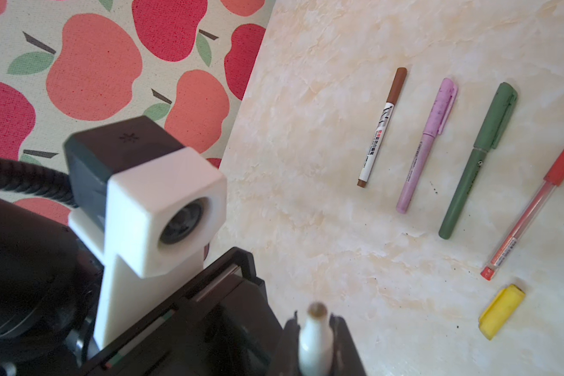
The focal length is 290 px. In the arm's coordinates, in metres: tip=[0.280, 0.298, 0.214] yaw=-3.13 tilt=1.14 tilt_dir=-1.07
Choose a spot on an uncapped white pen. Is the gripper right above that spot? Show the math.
Uncapped white pen: at (315, 348)
Where the gripper would land: (496, 326)
Error right in the image ≈ 0.017 m (measured in the arm's xy plane; from this camera angle, the point appears left of the landing spot)
Error up in the image ≈ -0.002 m
Image right, in the arm's axes = (cos(yaw), sin(yaw)) = (cos(-3.13), sin(-3.13)) = (-1.000, -0.012)
Image up, in the arm's axes = (-sin(yaw), cos(yaw)) = (0.012, -1.000)
Move = error right × image right + error up × image up = 0.017 × (-1.000, -0.012) + (-0.002) × (0.012, -1.000) = (-0.017, 0.002) m
Goal = tip + move = (0.280, 0.298) + (-0.017, 0.002) = (0.263, 0.300) m
Length of the move = √((-0.017)² + 0.002²) = 0.017 m
Lined up (within 0.02 m)? 0.017 < 0.02, so yes
